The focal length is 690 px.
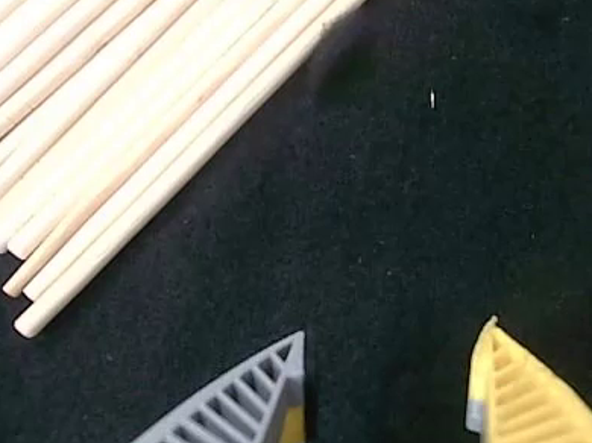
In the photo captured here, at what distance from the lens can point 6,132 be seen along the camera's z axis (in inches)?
7.23

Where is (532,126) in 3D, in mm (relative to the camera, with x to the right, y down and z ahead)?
(57, -23, 164)

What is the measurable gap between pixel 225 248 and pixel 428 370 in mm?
56

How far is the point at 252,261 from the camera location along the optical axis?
16.4 centimetres

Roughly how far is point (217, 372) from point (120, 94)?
0.250 feet

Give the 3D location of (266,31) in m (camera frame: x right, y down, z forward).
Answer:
(-0.007, -0.049, 0.181)

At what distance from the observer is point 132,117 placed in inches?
7.04

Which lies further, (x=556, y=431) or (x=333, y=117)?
(x=333, y=117)

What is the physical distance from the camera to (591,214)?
0.155 metres

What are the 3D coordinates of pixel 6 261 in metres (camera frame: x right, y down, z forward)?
(-0.070, 0.010, 0.174)

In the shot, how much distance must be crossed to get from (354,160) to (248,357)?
0.176ft

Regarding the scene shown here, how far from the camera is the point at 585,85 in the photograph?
165 millimetres

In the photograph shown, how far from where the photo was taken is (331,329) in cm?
15.6

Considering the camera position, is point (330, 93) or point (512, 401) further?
point (330, 93)

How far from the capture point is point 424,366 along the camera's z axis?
0.150m

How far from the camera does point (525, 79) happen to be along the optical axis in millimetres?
168

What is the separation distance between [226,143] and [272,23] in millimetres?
34

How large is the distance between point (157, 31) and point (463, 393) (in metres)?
0.120

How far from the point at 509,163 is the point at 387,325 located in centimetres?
4.9

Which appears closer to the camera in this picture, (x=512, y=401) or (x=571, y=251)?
(x=512, y=401)

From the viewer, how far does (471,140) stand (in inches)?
6.50
